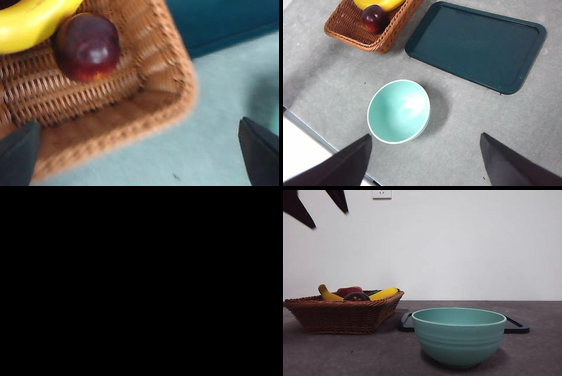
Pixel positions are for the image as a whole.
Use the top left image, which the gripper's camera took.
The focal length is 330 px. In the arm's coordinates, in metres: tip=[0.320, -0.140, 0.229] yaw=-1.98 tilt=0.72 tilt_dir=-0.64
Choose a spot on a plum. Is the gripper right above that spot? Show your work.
Plum: at (87, 47)
Spot straight below the gripper: (106, 147)
Offset right in the picture ≈ -0.020 m
Offset up in the picture ≈ 0.079 m
Picture right, in the arm's axes = (cos(yaw), sin(yaw)) = (cos(-1.98), sin(-1.98)) = (-0.398, -0.917)
Picture up, in the arm's axes = (-sin(yaw), cos(yaw)) = (0.917, -0.398)
Move = offset right × picture right + offset up × picture up = -0.020 × (-0.398, -0.917) + 0.079 × (0.917, -0.398) = (0.080, -0.013) m
New position = tip + move = (0.320, -0.140) + (0.080, -0.013) = (0.400, -0.153) m
Length of the move = √(0.080² + (-0.013)²) = 0.081 m
Lined up (within 0.02 m)? 0.081 ≥ 0.02, so no
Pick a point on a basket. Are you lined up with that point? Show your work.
Basket: at (149, 85)
Spot straight below the gripper: (106, 147)
Offset right in the picture ≈ 0.045 m
Offset up in the picture ≈ 0.061 m
Picture right, in the arm's axes = (cos(yaw), sin(yaw)) = (cos(-1.98), sin(-1.98)) = (-0.398, -0.917)
Picture up, in the arm's axes = (-sin(yaw), cos(yaw)) = (0.917, -0.398)
Move = offset right × picture right + offset up × picture up = 0.045 × (-0.398, -0.917) + 0.061 × (0.917, -0.398) = (0.038, -0.066) m
New position = tip + move = (0.320, -0.140) + (0.038, -0.066) = (0.358, -0.206) m
Length of the move = √(0.038² + (-0.066)²) = 0.076 m
Lined up (within 0.02 m)? 0.076 ≥ 0.02, so no
